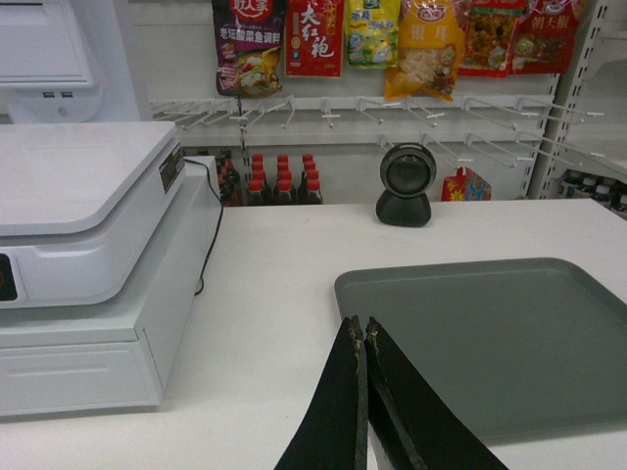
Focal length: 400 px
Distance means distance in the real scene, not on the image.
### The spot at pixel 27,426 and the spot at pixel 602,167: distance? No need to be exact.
1.24 meters

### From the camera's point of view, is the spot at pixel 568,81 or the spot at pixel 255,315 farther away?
The spot at pixel 568,81

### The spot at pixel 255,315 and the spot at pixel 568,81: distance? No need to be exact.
1.12 meters

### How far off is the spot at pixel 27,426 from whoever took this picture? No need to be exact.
0.35 meters

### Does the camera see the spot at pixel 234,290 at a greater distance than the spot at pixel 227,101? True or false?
False

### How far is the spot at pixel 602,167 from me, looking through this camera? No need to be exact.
1.02 meters

